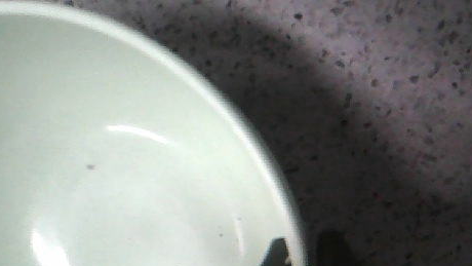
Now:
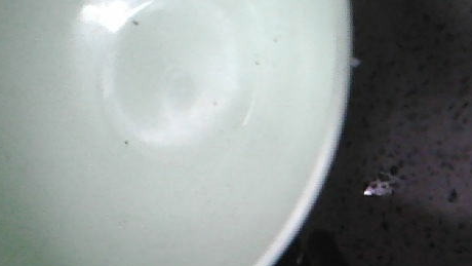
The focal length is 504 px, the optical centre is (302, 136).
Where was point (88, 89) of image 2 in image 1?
[42, 251]
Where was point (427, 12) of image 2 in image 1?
[376, 195]
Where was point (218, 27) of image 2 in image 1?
[174, 200]
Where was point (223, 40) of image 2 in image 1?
[179, 212]
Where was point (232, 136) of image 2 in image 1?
out of view
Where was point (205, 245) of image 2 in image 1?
out of view
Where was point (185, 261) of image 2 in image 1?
out of view
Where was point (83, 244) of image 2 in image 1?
out of view
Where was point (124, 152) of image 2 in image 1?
out of view
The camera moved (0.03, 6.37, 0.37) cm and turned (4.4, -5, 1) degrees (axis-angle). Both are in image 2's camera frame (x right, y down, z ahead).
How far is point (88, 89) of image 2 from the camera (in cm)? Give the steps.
Same point in image 1: (42, 251)
Lens distortion: small
With the camera's turn undone = (42, 251) rotated by (-4.4, 5, -1) degrees = (93, 291)
Disparity in y = 291 - 89 = 202 px
Pixels from centre = 291 - 136 = 155 px
Depth = (focal length × move down - pixels from centre × move ahead) / disparity = (504 × 6.37 - 155 × 0.37) / 202 = (3210.48 - 57.35) / 202 = 3153.13 / 202 = 15.6 cm
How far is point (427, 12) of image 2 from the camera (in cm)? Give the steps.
Same point in image 1: (376, 195)
Lens distortion: small
With the camera's turn undone = (376, 195) rotated by (-4.4, 5, -1) degrees = (424, 234)
Disparity in y = 234 - 12 = 222 px
Pixels from centre = 234 - 136 = 98 px
Depth = (focal length × move down - pixels from centre × move ahead) / disparity = (504 × 6.37 - 98 × 0.37) / 222 = (3210.48 - 36.26) / 222 = 3174.22 / 222 = 14.3 cm
